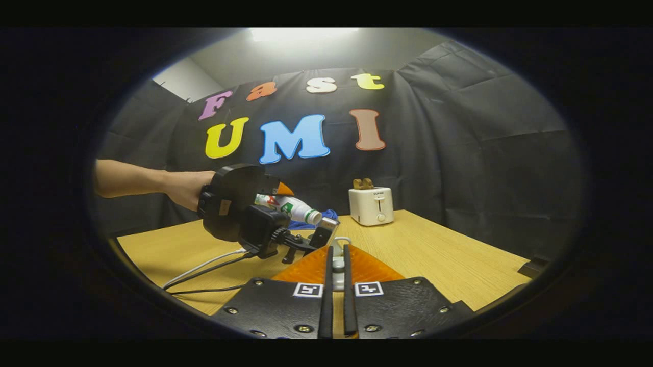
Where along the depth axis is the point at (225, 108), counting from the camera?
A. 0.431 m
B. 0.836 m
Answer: B
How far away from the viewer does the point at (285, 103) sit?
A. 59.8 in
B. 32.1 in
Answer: B
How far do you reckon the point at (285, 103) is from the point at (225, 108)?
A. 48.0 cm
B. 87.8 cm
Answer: A
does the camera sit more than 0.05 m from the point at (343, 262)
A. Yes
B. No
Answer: A
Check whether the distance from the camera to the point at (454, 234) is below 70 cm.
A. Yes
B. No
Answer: A
